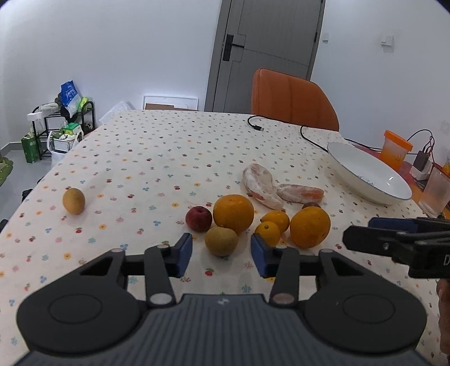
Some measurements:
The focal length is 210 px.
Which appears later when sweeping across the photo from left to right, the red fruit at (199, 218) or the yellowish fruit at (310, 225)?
the yellowish fruit

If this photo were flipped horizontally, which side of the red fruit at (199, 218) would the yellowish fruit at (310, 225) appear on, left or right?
left

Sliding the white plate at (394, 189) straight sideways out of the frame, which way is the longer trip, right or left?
left

